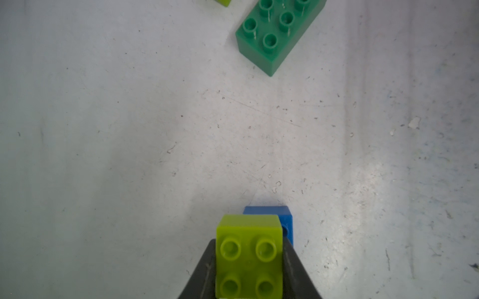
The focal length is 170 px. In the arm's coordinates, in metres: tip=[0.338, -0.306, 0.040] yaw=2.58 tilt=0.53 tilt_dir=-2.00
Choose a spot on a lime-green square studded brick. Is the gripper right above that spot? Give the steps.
Lime-green square studded brick: pixel (248, 256)
Where the gripper would land: (248, 245)
Error right in the image ≈ 0.003 m
Error up in the image ≈ 0.007 m, ignoring height (the point only appears below the landing spot because of the viewpoint)
Image right, in the arm's axes = (cos(yaw), sin(yaw)) = (cos(2.58), sin(2.58)) = (-0.846, 0.533)
Image up, in the arm's axes = (-sin(yaw), cos(yaw)) = (-0.533, -0.846)
Move = error right · image right + error up · image up = 0.003 · (-0.846, 0.533) + 0.007 · (-0.533, -0.846) = (-0.006, -0.004) m
New position = tip + move = (0.338, -0.306) + (-0.006, -0.004) = (0.332, -0.310) m
Length of the move = √((-0.006)² + (-0.004)²) = 0.007 m
Lined up (within 0.02 m)? 0.007 < 0.02, so yes
